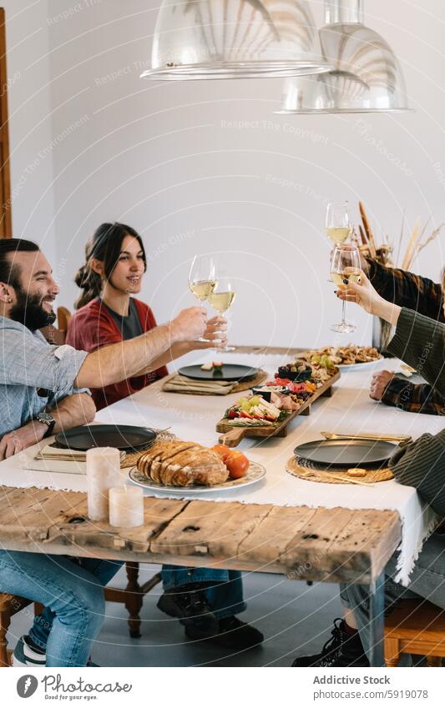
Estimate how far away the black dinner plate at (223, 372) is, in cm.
291.8
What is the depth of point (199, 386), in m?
2.80
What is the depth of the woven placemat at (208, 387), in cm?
285.2
